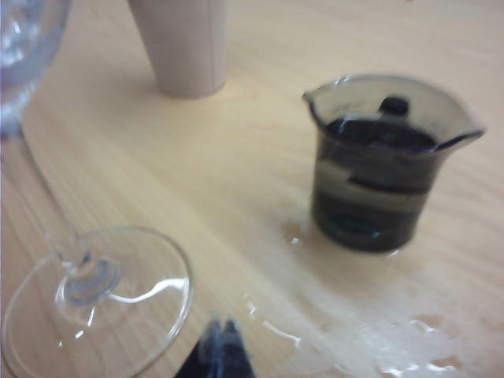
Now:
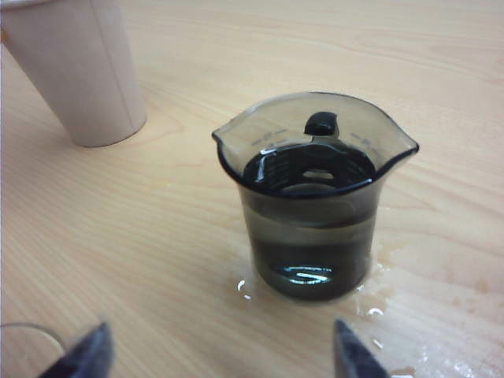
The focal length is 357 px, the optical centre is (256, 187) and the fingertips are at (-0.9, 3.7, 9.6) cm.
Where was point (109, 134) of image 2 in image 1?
[194, 89]
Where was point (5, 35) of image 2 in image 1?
out of view
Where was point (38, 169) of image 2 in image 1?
[129, 108]
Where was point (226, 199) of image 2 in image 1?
[289, 159]
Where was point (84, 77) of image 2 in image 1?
[186, 36]
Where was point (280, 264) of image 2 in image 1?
[338, 213]
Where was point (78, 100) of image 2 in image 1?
[175, 55]
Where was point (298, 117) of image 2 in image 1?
[376, 95]
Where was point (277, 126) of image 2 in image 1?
[356, 99]
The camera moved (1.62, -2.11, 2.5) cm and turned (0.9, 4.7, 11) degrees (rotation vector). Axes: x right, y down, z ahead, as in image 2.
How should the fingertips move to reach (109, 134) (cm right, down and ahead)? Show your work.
In image 1: (194, 89)
Lens distortion: small
Without the rotation = (194, 89) rotated by (-0.9, -4.7, -11) degrees = (146, 110)
Disparity in x = 146 - 109 = 37 px
Pixels from centre = 146 - 256 = -110 px
Depth = (focal length · move right - pixels from centre · move ahead) / disparity = (357 · 1.62 - (-110) · 2.5) / 37 = (578.34 - (-275)) / 37 = 853.34 / 37 = 23.1 cm
Right of the camera = (x - centre x) · depth / focal length = (109 - 256) · 23.1 / 357 = -9.5 cm
Down from the camera = (y - centre y) · depth / focal length = (134 - 187) · 23.1 / 357 = -3.4 cm
Offset = (right, down, depth) - fingertips = (-9.5, -3.4, 23.1) - (-0.9, 3.7, 9.6) = (-8.6, -7.1, 13.5) cm
If I closed now, would that point be between the fingertips? no
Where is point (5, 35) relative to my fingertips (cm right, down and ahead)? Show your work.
In image 1: out of view, so can't triangulate
Estimated depth ≈ 18.2 cm
Right of the camera = (x - centre x) · depth / focal length = (5 - 256) · 18.2 / 357 = -12.8 cm
Down from the camera = (y - centre y) · depth / focal length = (35 - 187) · 18.2 / 357 = -7.7 cm
Offset = (right, down, depth) - fingertips = (-12.8, -7.7, 18.2) - (-0.9, 3.7, 9.6) = (-11.9, -11.4, 8.6) cm
If I closed now, would that point be between the fingertips? no
